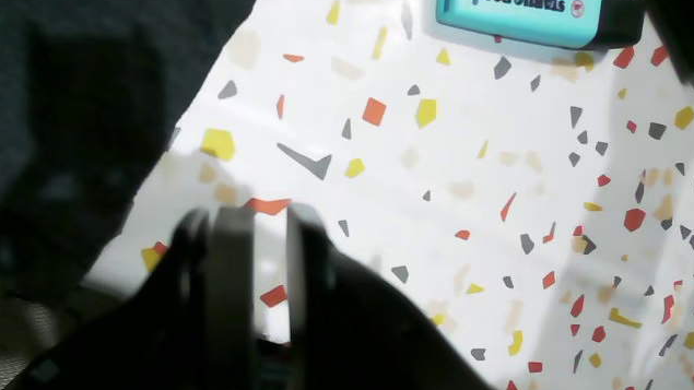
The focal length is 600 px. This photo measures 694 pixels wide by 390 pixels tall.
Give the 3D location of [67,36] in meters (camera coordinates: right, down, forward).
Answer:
(-0.086, -0.049, 0.180)

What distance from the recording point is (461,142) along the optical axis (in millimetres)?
274

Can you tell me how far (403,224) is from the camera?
26.1 cm

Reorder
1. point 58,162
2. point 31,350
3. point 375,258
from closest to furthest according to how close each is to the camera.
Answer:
point 58,162, point 375,258, point 31,350

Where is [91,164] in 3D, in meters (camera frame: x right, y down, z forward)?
(-0.083, -0.010, 0.186)

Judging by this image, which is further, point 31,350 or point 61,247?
point 31,350

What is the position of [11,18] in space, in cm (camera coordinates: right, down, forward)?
(-9.9, -5.2, 17.1)

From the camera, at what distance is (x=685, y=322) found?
385 millimetres

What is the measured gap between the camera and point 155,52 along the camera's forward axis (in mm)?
196

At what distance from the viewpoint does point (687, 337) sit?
1.273 ft

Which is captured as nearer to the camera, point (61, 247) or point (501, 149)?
point (61, 247)

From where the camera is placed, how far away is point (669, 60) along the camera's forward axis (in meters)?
0.345

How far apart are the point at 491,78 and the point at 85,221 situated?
18.2 cm

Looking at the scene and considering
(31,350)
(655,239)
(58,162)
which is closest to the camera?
(58,162)

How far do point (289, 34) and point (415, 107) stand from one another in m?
0.064

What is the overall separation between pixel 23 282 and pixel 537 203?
23.2 centimetres

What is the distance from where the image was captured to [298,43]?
225 mm

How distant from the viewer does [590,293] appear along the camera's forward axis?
33.5 cm

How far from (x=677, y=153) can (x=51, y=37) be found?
0.323m

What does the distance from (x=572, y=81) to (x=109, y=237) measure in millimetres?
227

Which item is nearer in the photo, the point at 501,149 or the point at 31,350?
the point at 501,149

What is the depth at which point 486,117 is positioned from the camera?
0.920 ft

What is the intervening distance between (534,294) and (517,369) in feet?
0.129
